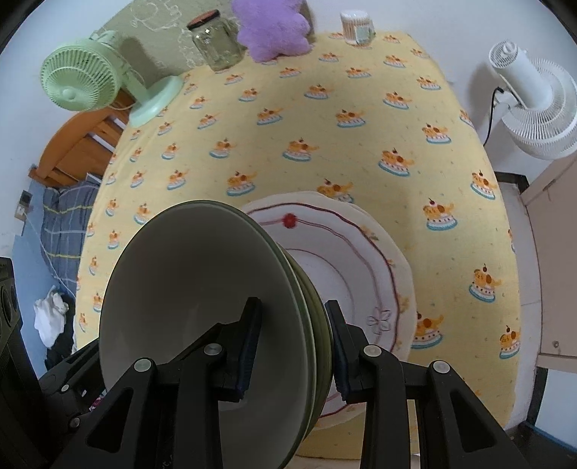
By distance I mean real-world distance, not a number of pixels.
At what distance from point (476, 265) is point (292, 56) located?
455 millimetres

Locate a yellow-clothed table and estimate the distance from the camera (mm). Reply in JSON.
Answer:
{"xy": [331, 146], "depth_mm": 263}

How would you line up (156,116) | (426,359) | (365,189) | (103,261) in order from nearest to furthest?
(426,359) → (365,189) → (103,261) → (156,116)

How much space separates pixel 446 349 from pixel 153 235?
0.250m

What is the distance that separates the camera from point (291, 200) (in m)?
0.204

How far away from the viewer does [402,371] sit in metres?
0.060

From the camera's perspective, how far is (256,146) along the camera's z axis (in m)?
0.294

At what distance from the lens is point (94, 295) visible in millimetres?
304

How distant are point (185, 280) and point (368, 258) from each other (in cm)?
12.6

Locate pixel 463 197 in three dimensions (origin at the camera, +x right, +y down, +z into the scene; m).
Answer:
(0.193, -0.044, 0.203)

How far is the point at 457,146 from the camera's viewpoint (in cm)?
22.2

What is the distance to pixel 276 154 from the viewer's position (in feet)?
0.920

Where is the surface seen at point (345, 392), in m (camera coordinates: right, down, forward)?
(0.019, 0.051, 0.062)

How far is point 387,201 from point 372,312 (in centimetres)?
12.0

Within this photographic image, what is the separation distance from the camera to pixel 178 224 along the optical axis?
0.342ft

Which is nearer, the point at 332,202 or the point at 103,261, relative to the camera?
the point at 332,202

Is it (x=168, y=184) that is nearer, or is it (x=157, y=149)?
(x=168, y=184)

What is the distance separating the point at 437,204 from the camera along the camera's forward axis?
0.687ft
